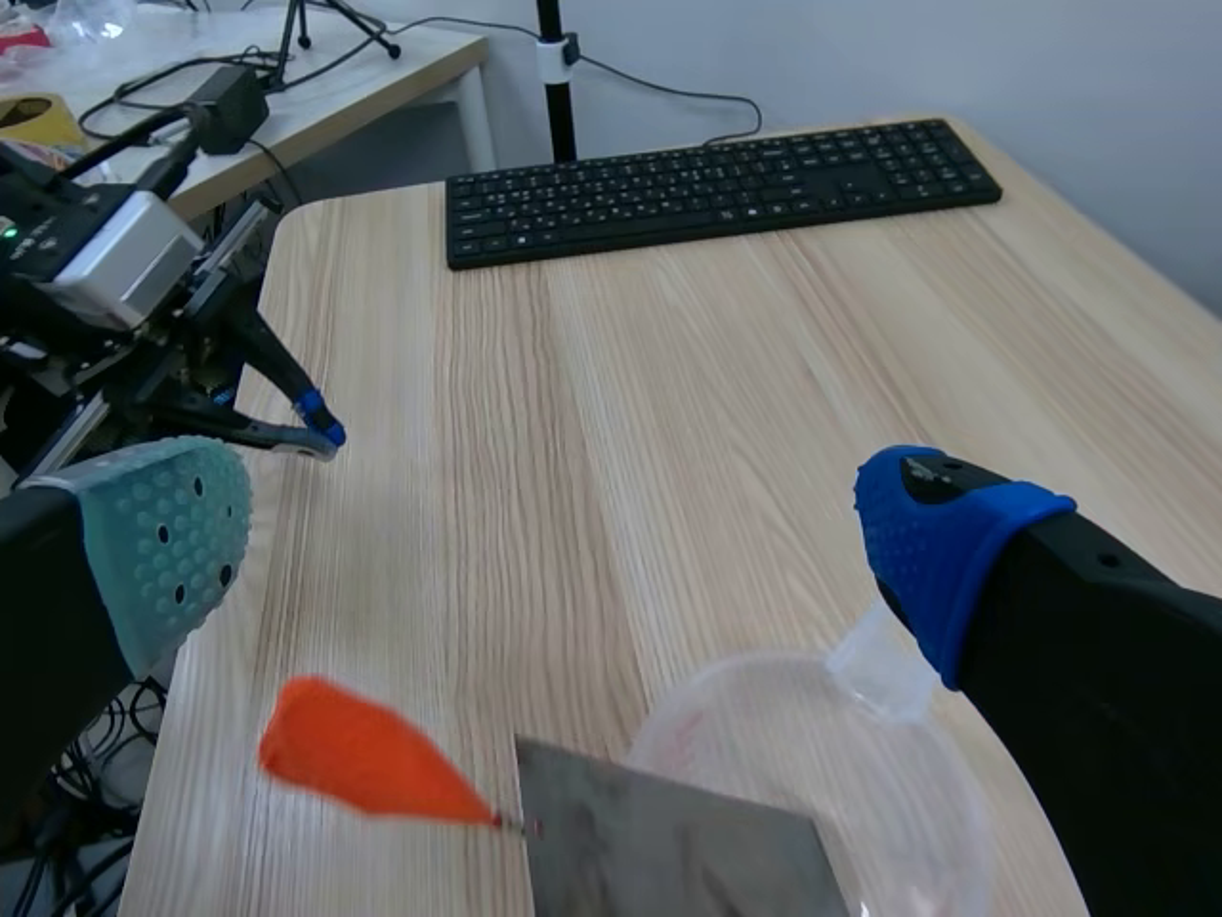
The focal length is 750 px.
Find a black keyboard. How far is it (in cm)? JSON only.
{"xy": [863, 172], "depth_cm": 57.8}
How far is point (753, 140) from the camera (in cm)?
61.4
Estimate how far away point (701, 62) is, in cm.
75.9
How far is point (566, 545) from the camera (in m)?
0.364
